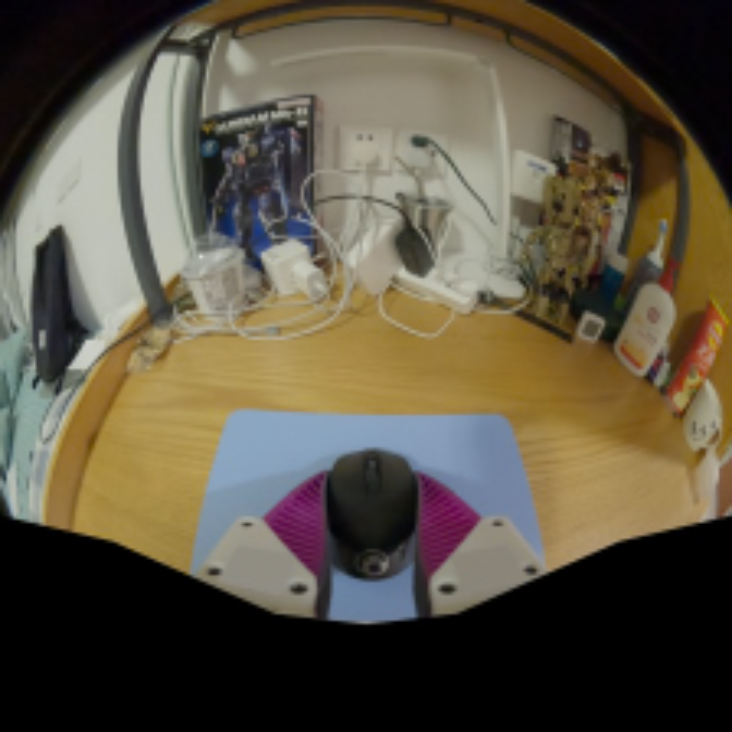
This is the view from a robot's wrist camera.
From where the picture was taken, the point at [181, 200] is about 0.380 metres away.
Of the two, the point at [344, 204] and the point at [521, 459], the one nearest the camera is the point at [521, 459].
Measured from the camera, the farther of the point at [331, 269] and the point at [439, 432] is the point at [331, 269].
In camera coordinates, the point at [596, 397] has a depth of 0.267 metres.
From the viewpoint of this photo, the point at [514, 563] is 0.067 metres away.
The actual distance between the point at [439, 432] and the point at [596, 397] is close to 0.226 metres.
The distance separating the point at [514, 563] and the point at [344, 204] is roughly 0.519 metres.
